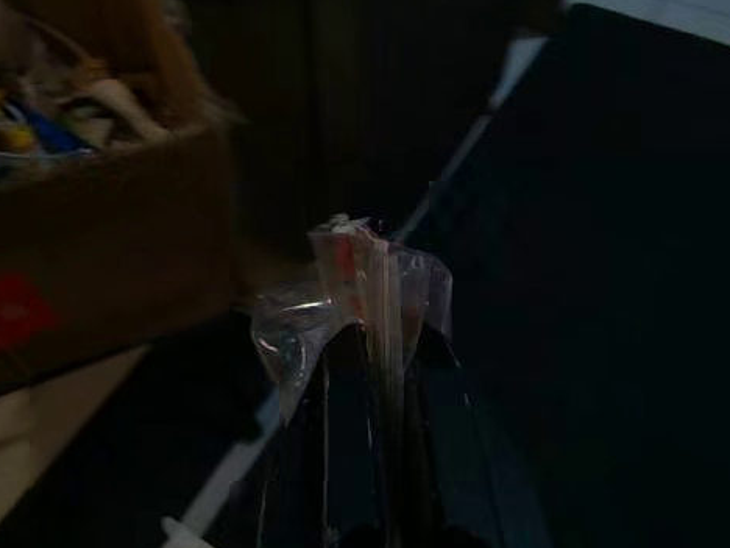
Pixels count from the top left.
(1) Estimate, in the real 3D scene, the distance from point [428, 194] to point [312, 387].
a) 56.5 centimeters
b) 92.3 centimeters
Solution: b) 92.3 centimeters
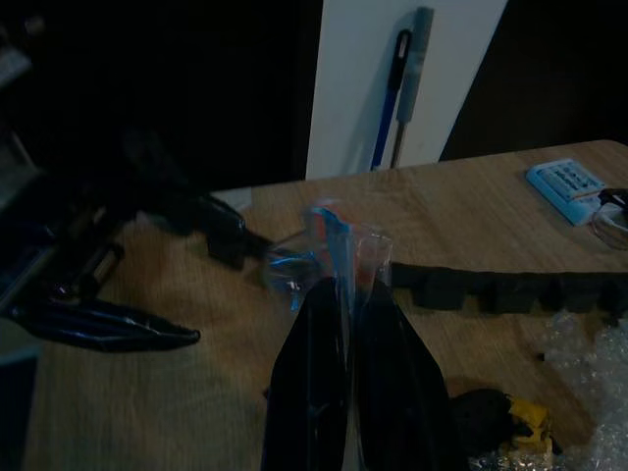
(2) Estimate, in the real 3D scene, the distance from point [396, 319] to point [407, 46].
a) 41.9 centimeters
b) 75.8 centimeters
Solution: b) 75.8 centimeters
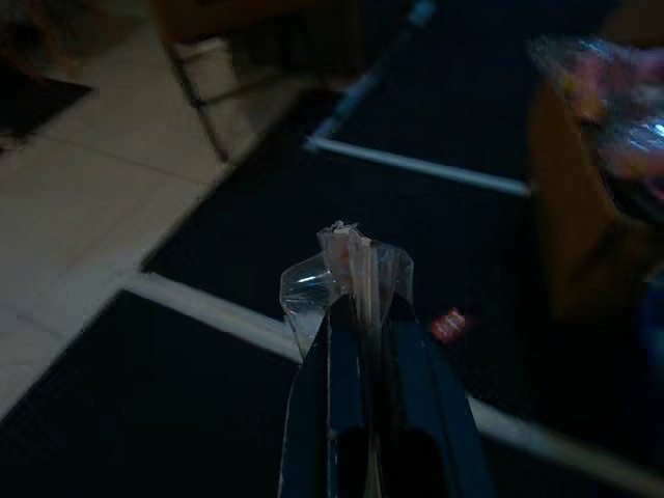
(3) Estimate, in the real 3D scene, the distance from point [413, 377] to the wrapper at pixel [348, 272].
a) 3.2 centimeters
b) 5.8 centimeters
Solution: a) 3.2 centimeters
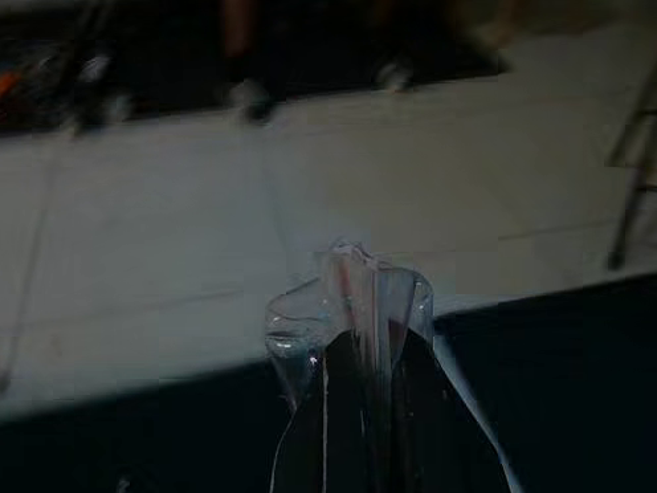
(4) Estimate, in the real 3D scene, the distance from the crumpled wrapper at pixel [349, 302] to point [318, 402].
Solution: 2.9 centimeters
